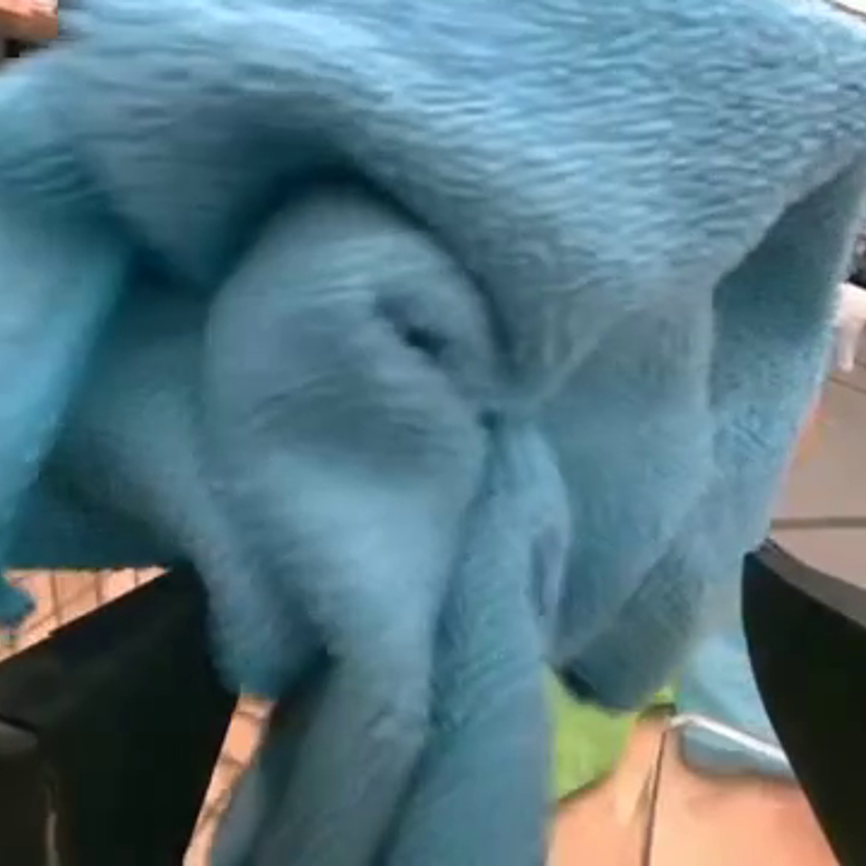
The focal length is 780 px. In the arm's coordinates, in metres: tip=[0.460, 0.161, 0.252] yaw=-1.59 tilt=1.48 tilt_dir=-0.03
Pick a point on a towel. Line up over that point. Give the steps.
Towel: pixel (374, 362)
Going straight down, the gripper lands at: (505, 569)
Gap right in the image: about -0.023 m
Gap up in the image: about -0.012 m, after correcting for the viewing angle (in raw pixels, the point is above the landing spot)
Image right, in the arm's axes = (cos(yaw), sin(yaw)) = (cos(-1.59), sin(-1.59)) = (-0.019, -1.000)
Image up, in the arm's axes = (-sin(yaw), cos(yaw)) = (1.000, -0.019)
Move = gap right * image right + gap up * image up = -0.023 * (-0.019, -1.000) + (-0.012) * (1.000, -0.019) = (-0.012, 0.023) m
New position = tip + move = (0.460, 0.161) + (-0.012, 0.023) = (0.448, 0.184) m
Length of the move = sqrt((-0.012)^2 + 0.023^2) = 0.026 m
Already lined up (within 0.02 m)? 0.026 >= 0.02, so no
